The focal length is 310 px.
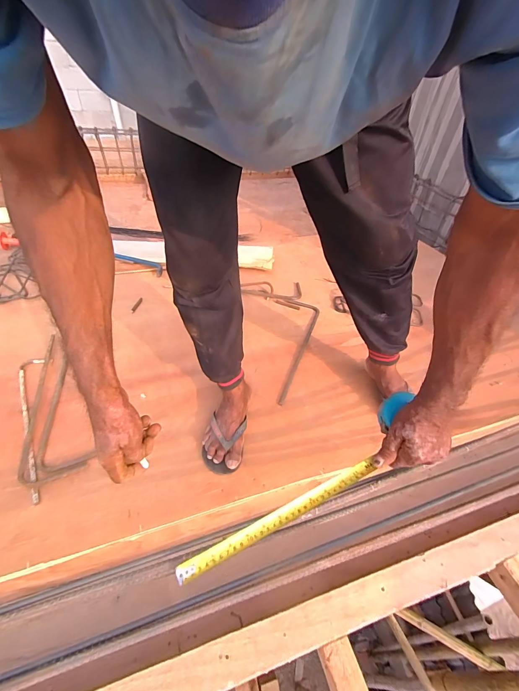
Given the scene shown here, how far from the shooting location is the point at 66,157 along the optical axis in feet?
0.930

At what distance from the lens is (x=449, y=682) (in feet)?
5.125

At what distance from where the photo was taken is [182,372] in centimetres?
94.3

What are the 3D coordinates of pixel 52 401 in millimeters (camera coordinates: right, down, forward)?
(-561, 152, 833)

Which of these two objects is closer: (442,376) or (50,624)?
(442,376)

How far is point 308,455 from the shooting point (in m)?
0.748

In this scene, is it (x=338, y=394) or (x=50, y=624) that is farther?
(x=338, y=394)

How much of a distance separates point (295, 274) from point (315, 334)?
390 millimetres

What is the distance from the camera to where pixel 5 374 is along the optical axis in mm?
900

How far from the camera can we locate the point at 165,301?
1.227 m

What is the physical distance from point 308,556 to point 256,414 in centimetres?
41.5

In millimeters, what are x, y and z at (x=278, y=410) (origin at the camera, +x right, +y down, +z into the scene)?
(53, 177, 840)

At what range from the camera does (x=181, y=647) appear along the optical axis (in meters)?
0.642

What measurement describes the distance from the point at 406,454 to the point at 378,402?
0.438 meters

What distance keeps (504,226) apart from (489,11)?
0.164 metres

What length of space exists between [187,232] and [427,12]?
41.0cm

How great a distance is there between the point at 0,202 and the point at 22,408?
2122 mm

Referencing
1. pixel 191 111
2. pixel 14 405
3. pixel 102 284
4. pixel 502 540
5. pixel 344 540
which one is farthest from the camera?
pixel 14 405

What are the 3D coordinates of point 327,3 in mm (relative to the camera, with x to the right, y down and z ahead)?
(31, -156, 140)

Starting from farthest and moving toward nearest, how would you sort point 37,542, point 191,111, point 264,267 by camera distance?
point 264,267 > point 37,542 > point 191,111

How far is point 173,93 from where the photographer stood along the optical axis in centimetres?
19.9

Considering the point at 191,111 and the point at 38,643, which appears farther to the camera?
the point at 38,643

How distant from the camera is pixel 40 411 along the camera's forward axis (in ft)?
2.633
